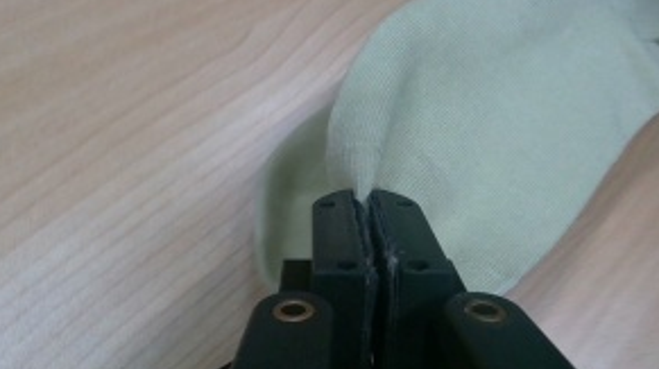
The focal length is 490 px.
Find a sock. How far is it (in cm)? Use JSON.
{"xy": [517, 73], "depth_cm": 15.2}
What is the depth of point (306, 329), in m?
0.070
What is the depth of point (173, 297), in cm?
14.8
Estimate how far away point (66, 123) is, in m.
0.169
